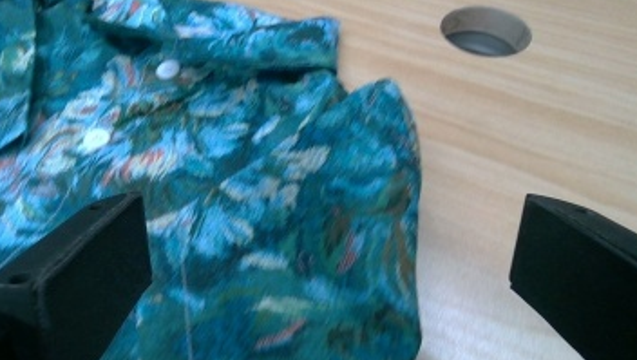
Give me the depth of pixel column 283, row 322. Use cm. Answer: 12.0 cm
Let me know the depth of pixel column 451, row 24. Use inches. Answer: 9.8 in
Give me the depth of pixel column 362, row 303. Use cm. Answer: 11.9 cm
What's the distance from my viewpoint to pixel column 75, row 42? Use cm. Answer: 22.4 cm
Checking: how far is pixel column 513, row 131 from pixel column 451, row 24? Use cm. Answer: 9.6 cm
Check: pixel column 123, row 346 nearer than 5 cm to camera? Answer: no
